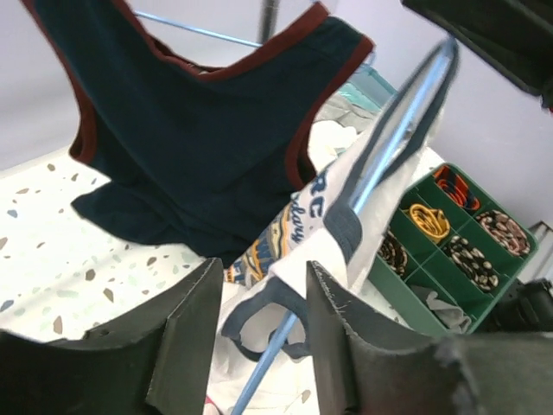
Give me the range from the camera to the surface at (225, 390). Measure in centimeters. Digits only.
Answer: 40.8
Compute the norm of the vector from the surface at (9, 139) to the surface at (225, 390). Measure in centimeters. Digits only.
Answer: 54.9
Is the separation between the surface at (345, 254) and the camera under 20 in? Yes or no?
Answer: Yes.
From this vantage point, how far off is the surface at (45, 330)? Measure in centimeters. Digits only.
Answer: 46.9
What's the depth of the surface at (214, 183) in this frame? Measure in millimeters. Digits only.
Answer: 520
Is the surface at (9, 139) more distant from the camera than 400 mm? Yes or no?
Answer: Yes.
